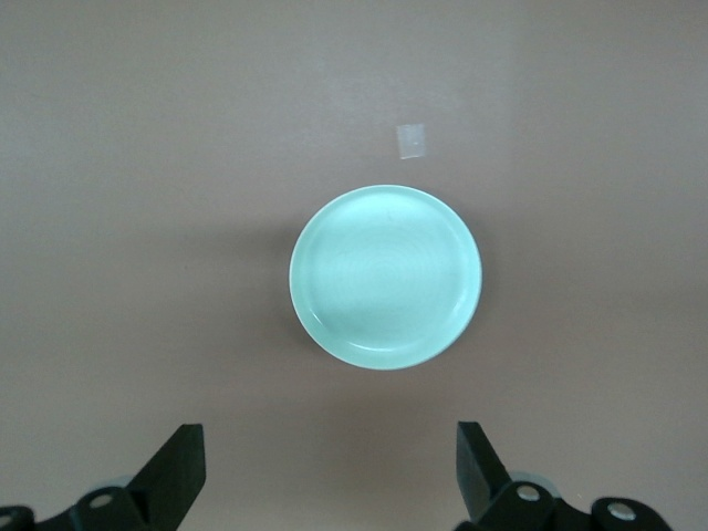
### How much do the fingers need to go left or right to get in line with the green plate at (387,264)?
Should be 1.6 inches to the right.

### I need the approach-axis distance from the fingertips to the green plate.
Something like 10.5 inches.

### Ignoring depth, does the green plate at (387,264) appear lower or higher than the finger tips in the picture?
In the picture, the green plate at (387,264) appears higher than the finger tips.

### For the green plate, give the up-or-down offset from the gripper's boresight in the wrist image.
The green plate is 1.7 inches up.

